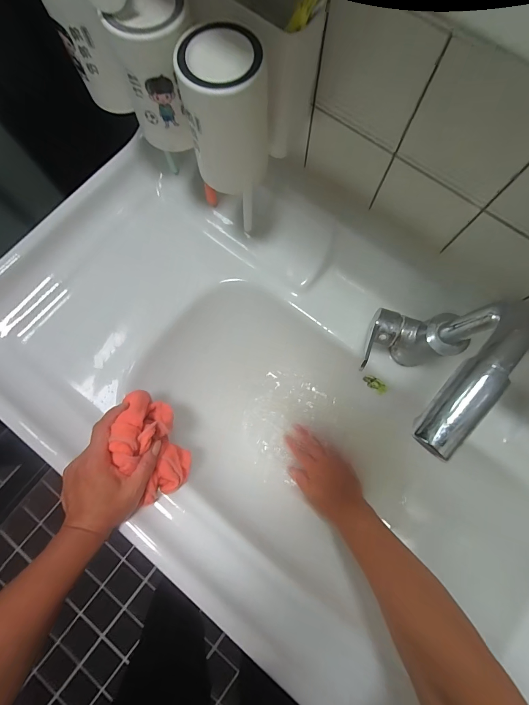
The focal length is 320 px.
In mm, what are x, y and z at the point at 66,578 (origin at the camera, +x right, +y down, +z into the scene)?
(-182, 209, 294)

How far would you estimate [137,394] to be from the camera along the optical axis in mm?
389

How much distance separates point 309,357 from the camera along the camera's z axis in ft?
1.766

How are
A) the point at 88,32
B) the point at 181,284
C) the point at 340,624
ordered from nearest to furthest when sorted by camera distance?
the point at 88,32
the point at 340,624
the point at 181,284

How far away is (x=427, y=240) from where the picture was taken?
1.213 ft

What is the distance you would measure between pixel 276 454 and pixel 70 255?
17.37 inches

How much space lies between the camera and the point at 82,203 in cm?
46.0

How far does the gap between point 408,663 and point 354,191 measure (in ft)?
1.606

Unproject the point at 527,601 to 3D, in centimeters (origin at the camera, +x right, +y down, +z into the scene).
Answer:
(32.6, 30.8, 39.4)

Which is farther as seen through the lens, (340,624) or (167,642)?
(167,642)

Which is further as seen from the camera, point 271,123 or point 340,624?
point 340,624

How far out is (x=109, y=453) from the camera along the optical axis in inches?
13.44

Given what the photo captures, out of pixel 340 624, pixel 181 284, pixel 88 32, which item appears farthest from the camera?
pixel 181 284

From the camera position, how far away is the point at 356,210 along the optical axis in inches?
15.67

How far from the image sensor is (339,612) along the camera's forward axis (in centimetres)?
40.0

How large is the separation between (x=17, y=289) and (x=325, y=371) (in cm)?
46.5

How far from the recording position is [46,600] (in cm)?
27.5

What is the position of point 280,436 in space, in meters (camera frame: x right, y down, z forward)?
(0.027, 0.143, 0.541)

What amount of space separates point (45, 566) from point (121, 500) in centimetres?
7.7

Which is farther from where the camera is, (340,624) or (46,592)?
(340,624)

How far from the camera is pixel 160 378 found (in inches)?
18.67

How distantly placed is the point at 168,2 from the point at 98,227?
300 mm

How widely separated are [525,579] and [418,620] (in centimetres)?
20.9
